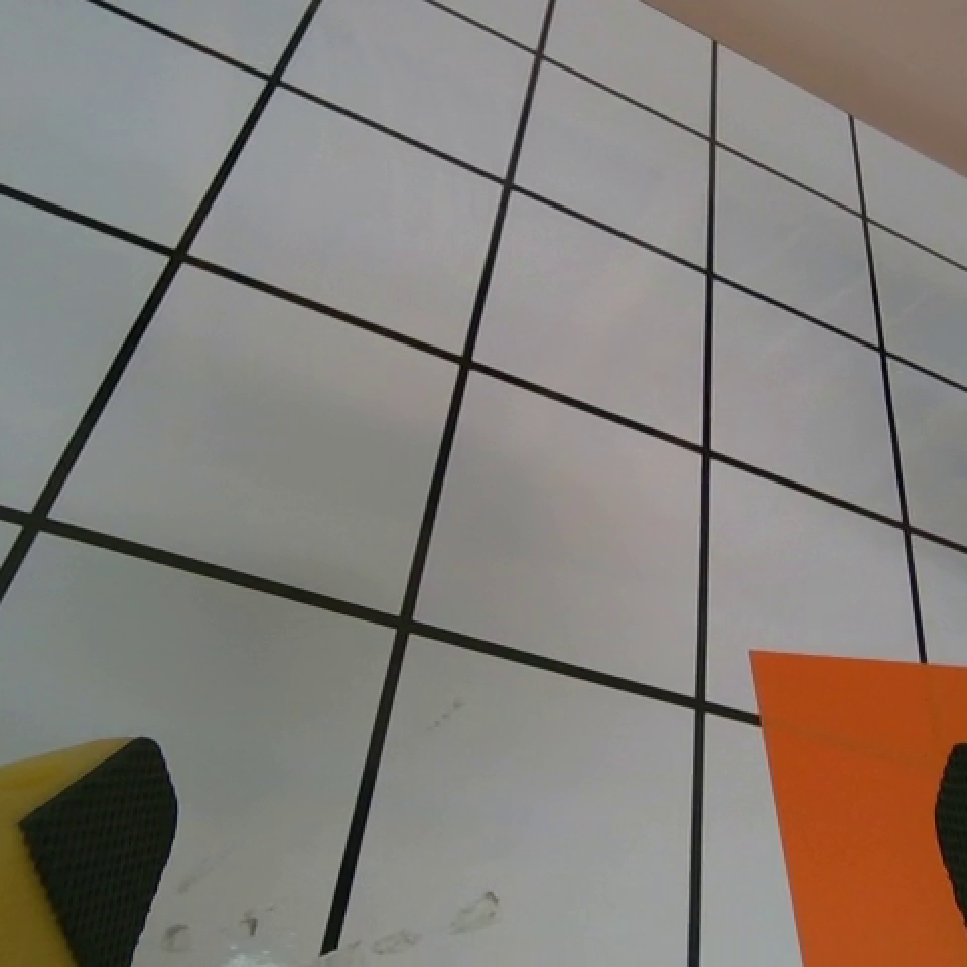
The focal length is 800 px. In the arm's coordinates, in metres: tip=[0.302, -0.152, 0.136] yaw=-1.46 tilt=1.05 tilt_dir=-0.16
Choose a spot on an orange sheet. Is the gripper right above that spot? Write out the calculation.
Orange sheet: at (859, 730)
Where the gripper would land: (333, 869)
Error right in the picture ≈ 0.177 m
Error up in the picture ≈ 0.050 m
Picture right, in the arm's axes = (cos(yaw), sin(yaw)) = (cos(-1.46), sin(-1.46)) = (0.111, -0.994)
Picture up, in the arm's axes = (-sin(yaw), cos(yaw)) = (0.994, 0.111)
Move = error right · picture right + error up · picture up = 0.177 · (0.111, -0.994) + 0.050 · (0.994, 0.111) = (0.069, -0.170) m
Target = tip + move = (0.302, -0.152) + (0.069, -0.170) = (0.371, -0.322) m
Distance to move = √(0.069² + (-0.170)²) = 0.183 m
Lined up (within 0.02 m)? 0.183 ≥ 0.02, so no
